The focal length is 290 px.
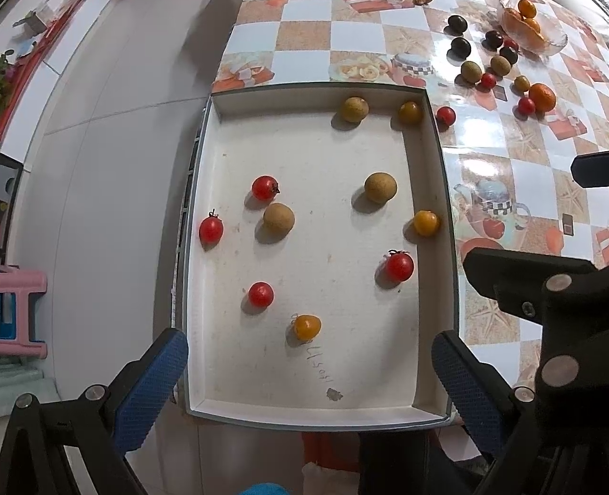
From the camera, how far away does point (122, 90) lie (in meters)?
1.000

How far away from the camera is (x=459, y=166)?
251 mm

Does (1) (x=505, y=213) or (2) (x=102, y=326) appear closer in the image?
(1) (x=505, y=213)

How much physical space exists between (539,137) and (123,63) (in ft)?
5.298

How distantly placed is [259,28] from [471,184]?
31.8 centimetres

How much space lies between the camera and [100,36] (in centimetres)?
111.1

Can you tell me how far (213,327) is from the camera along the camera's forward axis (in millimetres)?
240

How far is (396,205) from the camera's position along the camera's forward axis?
24.5 centimetres

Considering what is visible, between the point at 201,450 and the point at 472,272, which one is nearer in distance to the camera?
the point at 472,272

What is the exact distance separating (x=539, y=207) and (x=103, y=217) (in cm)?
120.4

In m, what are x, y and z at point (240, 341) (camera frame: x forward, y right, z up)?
(0.235, -0.054, -0.079)

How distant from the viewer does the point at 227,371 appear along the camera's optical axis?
232 millimetres

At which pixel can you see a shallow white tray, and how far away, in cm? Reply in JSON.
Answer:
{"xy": [442, 217], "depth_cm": 22.0}

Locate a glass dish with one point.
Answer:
(557, 43)

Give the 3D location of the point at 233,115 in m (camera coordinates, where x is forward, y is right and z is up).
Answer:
(0.277, -0.074, 0.136)

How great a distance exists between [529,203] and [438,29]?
10.12 inches

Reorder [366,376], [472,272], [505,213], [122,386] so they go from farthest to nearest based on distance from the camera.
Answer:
1. [505,213]
2. [366,376]
3. [472,272]
4. [122,386]

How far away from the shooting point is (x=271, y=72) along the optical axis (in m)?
0.285

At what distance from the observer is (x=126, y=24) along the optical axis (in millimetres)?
1103
